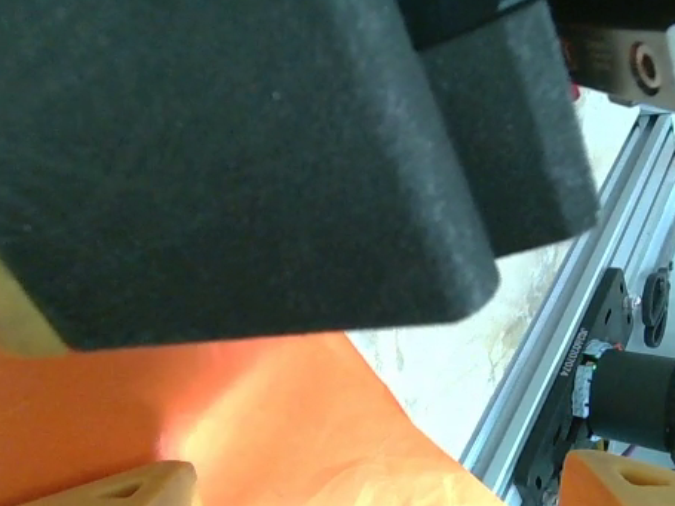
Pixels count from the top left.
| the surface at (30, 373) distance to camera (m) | 0.081 |
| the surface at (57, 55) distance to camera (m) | 0.038 |
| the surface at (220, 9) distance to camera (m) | 0.036 |
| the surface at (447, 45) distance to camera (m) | 0.042 |
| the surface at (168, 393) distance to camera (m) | 0.098 |
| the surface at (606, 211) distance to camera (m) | 0.448 |
